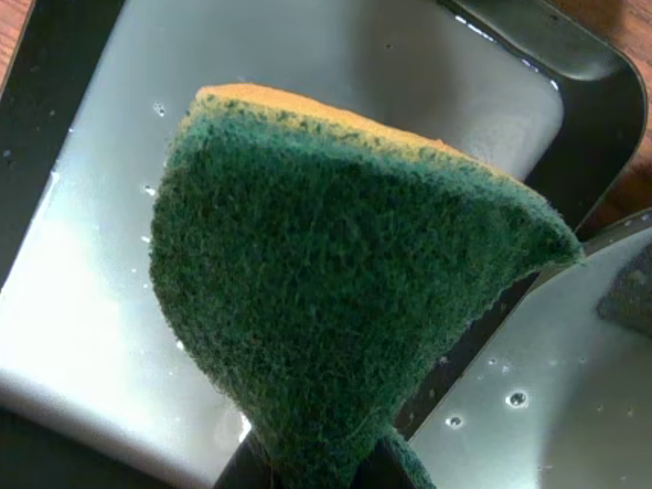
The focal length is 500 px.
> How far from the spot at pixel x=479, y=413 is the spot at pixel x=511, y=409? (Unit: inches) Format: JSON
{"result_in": 0.6}
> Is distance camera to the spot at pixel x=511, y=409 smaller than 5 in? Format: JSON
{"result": false}
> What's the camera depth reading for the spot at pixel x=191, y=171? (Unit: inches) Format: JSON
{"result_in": 2.6}
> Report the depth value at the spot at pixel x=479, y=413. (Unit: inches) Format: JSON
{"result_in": 9.3}
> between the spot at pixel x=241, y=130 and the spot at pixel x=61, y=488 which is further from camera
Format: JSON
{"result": "spot at pixel x=61, y=488"}
